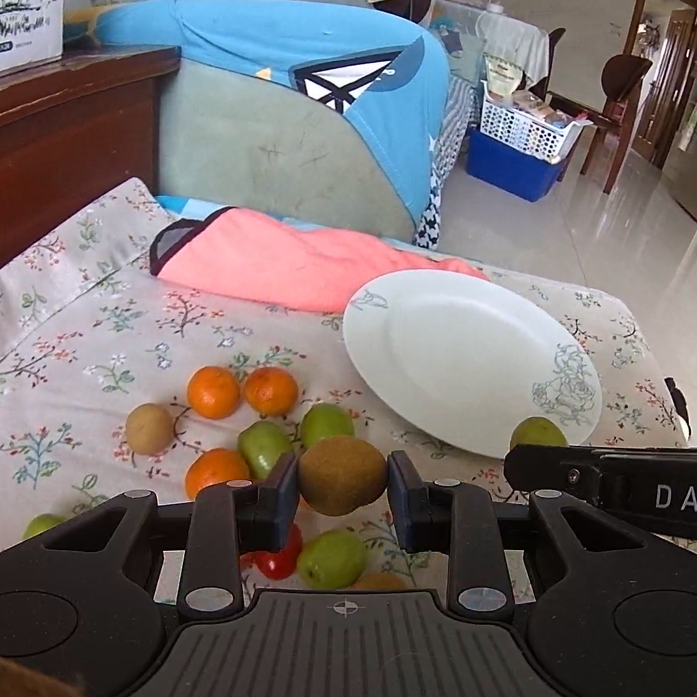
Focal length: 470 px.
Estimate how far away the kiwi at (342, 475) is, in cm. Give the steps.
Physical span ≈ 2.4 cm
Endpoints: (325, 438), (357, 507)
Span in the image = sqrt((357 - 325)^2 + (507 - 438)^2) = 76 px
Depth = focal length * physical span / span in the image = 470 * 2.4 / 76 = 14.8 cm
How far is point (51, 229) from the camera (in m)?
0.347
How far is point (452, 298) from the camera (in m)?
0.395
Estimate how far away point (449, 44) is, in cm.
158.5
